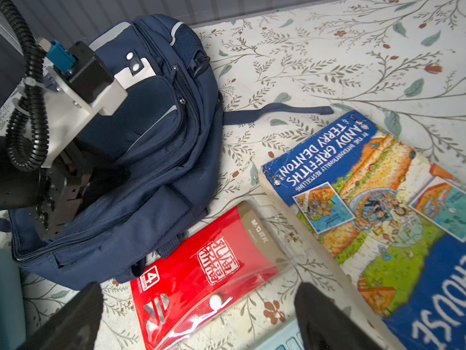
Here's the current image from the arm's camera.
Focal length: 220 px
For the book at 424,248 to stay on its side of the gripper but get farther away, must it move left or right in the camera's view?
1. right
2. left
1.
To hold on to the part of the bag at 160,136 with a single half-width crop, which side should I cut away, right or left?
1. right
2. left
1.
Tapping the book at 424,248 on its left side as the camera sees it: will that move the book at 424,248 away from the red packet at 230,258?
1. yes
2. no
1.
